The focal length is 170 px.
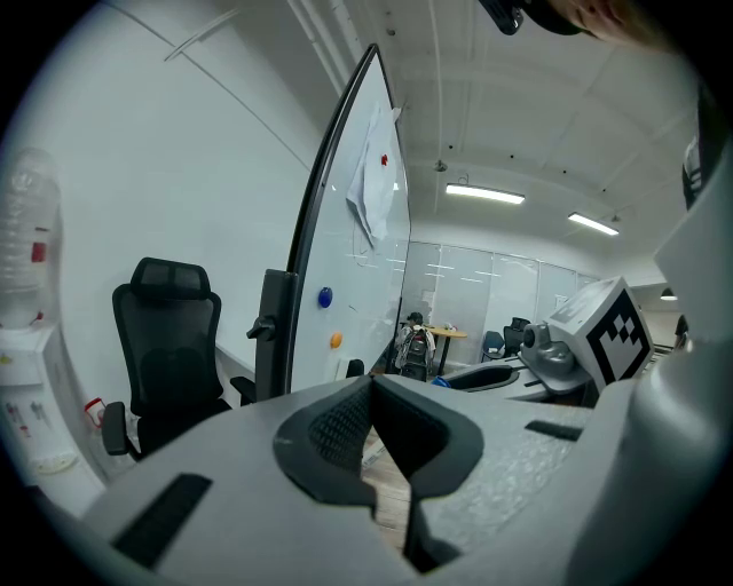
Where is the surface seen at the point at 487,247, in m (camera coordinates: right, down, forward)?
(2.444, -0.902, 3.076)

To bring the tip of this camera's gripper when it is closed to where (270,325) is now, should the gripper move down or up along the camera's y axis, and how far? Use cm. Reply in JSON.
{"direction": "up", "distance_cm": 2.2}

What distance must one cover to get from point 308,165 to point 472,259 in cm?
325.1

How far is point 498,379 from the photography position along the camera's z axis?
0.130m

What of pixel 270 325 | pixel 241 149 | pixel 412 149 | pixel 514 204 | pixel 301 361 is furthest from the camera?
pixel 514 204

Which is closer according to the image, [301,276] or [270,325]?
[270,325]

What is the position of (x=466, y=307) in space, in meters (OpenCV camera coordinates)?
(1.949, 0.306, 3.134)

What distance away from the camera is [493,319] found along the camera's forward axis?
2.979 m

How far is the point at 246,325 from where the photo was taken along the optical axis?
3.382ft

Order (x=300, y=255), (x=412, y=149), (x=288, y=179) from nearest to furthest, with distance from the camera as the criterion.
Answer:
(x=300, y=255)
(x=288, y=179)
(x=412, y=149)

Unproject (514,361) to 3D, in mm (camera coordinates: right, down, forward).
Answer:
(147, 70, 136)

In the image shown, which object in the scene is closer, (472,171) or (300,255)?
(300,255)

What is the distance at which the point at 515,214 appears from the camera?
2888 millimetres

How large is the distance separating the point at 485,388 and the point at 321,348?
8.64 inches

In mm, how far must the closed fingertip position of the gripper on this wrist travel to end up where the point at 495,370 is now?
120

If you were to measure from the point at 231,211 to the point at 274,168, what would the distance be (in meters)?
0.496

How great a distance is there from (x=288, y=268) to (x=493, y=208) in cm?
432.9

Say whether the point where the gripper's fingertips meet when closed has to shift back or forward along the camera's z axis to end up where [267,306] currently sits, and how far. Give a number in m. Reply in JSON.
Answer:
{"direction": "forward", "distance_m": 0.044}

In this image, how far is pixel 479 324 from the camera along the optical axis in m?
3.046

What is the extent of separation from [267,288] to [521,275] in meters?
4.269

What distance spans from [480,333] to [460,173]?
3.127 meters

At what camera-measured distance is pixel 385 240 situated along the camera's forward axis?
21.32 inches

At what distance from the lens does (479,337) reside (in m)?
3.025

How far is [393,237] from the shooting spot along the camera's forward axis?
2.221 feet

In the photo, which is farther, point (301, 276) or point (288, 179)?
point (288, 179)

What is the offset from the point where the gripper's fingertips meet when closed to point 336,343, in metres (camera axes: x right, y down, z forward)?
(-0.063, 0.037, 0.181)

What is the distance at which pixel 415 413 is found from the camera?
0.223 ft
